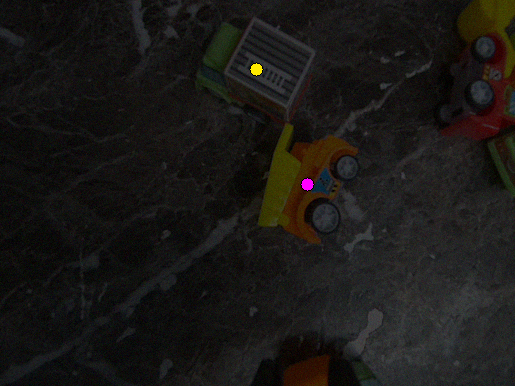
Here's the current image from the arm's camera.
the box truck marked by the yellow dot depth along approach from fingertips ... 3 in
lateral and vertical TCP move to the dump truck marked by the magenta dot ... Right 0 in, up 1 in
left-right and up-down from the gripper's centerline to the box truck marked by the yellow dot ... Left 1 in, up 3 in
